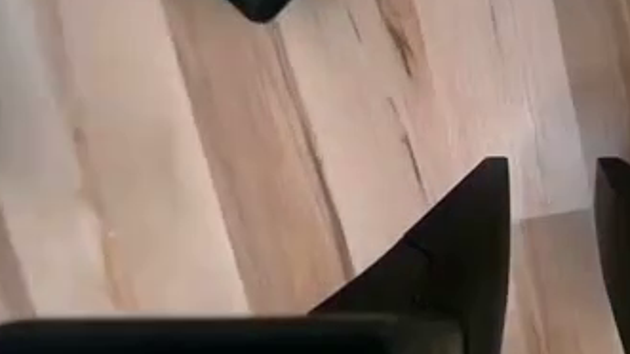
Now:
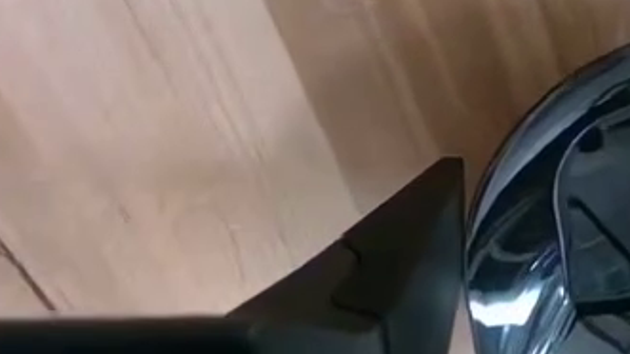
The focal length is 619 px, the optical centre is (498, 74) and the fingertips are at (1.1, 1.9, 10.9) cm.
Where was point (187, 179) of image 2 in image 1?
[499, 121]
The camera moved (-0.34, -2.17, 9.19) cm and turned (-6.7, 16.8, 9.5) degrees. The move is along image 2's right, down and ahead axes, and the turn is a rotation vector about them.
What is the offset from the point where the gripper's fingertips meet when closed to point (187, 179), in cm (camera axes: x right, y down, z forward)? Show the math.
Match in image 1: (499, 121)
Lens distortion: small
Without the rotation = (499, 121) rotated by (6.7, -16.8, -9.5) degrees = (315, 63)
Shift in x = 315 - 187 = 128 px
Pixels from centre = 315 - 498 = -183 px
Depth = (focal length · move right - pixels from centre · move ahead) / shift = (619 · (-0.34) - (-183) · 9.19) / 128 = (-210.46 - (-1681.77)) / 128 = 1471.31 / 128 = 11.5 cm
Right of the camera = (x - centre x) · depth / focal length = (187 - 498) · 11.5 / 619 = -5.8 cm
Down from the camera = (y - centre y) · depth / focal length = (179 - 74) · 11.5 / 619 = 2.0 cm
From the fingertips = (right, down, depth) - fingertips = (-5.8, 2.0, 11.5) - (1.1, 1.9, 10.9) = (-6.9, 0.1, 0.6) cm
If I closed now, would that point be between the fingertips? no
